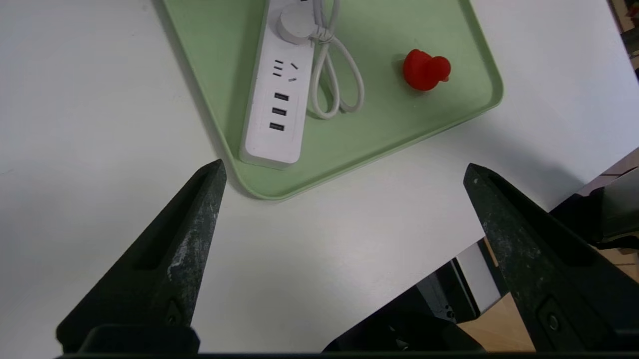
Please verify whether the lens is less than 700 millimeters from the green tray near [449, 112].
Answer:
Yep.
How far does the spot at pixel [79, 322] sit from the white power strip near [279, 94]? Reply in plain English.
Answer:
The distance is about 240 millimeters.
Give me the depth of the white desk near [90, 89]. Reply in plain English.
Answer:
254 millimeters from the camera.
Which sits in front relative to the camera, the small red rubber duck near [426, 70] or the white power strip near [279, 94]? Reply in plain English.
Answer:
It's the white power strip.
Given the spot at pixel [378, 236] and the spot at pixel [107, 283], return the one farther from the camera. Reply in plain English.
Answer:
The spot at pixel [378, 236].
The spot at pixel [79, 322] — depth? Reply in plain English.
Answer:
The camera is 63 millimeters from the spot at pixel [79, 322].
